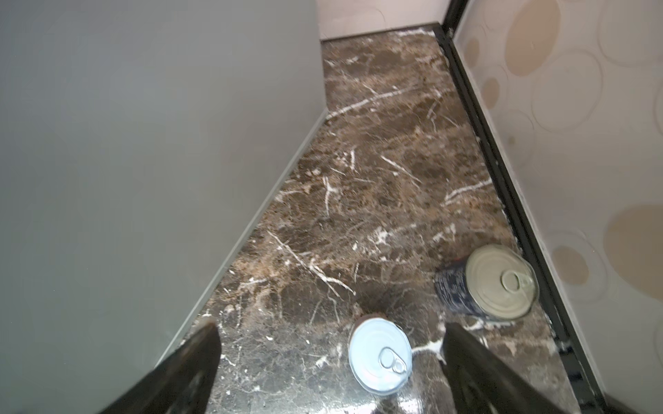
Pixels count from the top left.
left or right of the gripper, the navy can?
right
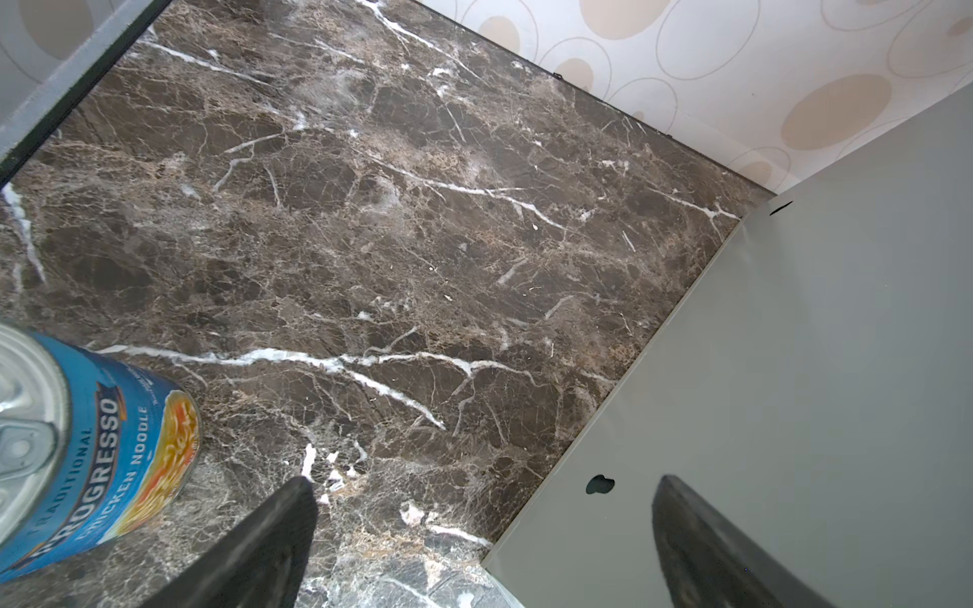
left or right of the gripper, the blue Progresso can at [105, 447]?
left
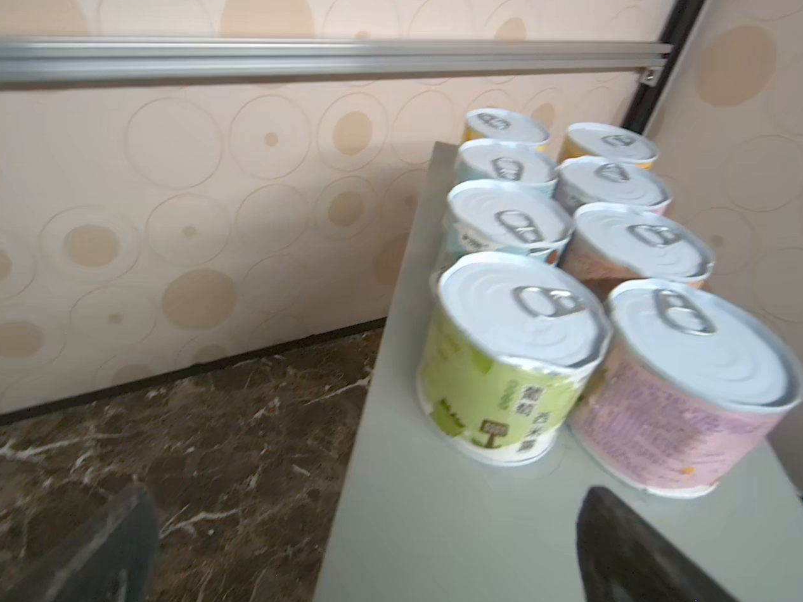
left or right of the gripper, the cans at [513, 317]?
right
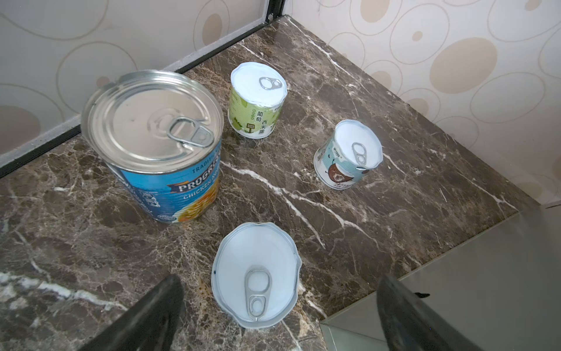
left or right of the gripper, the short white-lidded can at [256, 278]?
left
